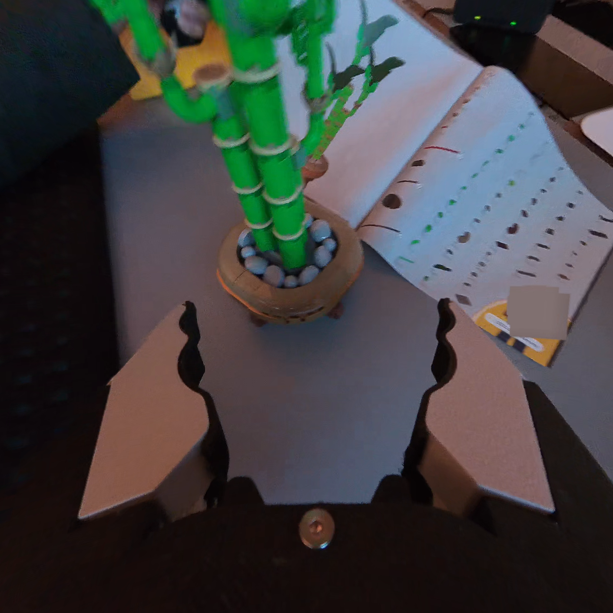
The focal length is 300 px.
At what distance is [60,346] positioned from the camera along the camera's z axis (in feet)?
0.728

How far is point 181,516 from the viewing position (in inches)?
2.55

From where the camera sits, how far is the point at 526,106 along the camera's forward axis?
28.5 centimetres

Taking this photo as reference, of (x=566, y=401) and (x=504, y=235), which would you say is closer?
(x=566, y=401)

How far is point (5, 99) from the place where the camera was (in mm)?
275

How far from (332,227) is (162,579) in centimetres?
19.1

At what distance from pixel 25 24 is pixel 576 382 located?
1.666 feet

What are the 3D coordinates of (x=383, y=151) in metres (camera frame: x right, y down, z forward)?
(0.071, -0.141, 0.277)

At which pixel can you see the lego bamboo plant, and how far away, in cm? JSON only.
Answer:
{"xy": [274, 211], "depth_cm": 15.7}

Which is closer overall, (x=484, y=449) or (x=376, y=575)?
(x=376, y=575)

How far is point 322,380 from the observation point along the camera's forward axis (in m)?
0.215

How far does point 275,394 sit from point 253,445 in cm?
3.6

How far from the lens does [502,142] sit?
0.280 m

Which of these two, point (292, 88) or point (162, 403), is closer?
point (162, 403)

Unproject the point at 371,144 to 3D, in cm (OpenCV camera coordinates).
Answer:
(6.0, -14.8, 27.9)

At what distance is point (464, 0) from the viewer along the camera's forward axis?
442 mm

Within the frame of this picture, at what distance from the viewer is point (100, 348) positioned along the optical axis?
0.230 m

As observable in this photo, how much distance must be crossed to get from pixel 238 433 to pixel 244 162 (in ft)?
0.537
